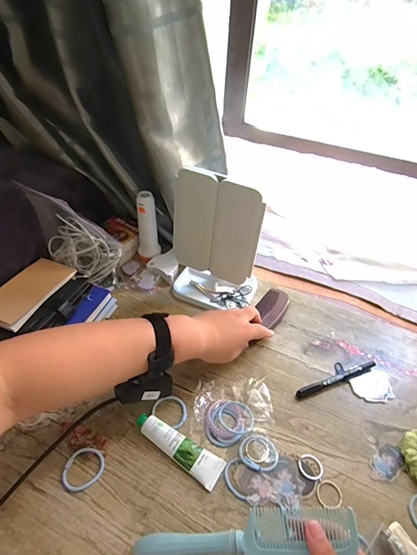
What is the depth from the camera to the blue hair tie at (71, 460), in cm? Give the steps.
Edge pixels: (82, 448), (82, 491)
Real span across the view ≈ 5.3 cm
Apparent span = 491 - 448 = 43 px
Focal length ≈ 350 px
Distance from the camera = focal length * real span / apparent span = 350 * 5.3 / 43 = 43.1 cm
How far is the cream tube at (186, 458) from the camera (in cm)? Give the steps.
Edge pixels: (142, 414), (218, 479)
Real span across the view ≈ 12.6 cm
Apparent span = sqrt((218 - 142)^2 + (479 - 414)^2) = 100 px
Distance from the camera = focal length * real span / apparent span = 350 * 12.6 / 100 = 44.1 cm
